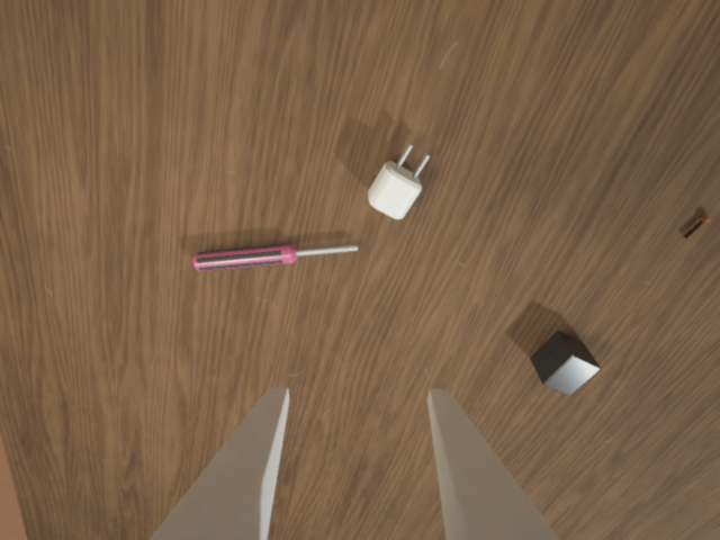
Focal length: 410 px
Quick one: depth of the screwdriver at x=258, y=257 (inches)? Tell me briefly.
It's about 11.7 inches away.
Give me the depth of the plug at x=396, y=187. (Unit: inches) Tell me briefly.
The camera is 10.1 inches from the plug at x=396, y=187.
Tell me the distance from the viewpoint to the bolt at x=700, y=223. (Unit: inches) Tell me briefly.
About 11.4 inches.
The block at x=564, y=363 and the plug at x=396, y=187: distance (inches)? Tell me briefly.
7.8 inches
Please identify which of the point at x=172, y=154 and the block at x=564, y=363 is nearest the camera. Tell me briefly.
The point at x=172, y=154, by the look of it.
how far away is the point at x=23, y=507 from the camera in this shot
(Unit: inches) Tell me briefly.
The camera is 19.4 inches from the point at x=23, y=507.
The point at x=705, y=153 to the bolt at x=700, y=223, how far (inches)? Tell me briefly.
Around 2.0 inches, point to point.
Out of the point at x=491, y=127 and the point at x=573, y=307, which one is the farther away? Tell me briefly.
The point at x=573, y=307 is the more distant one.
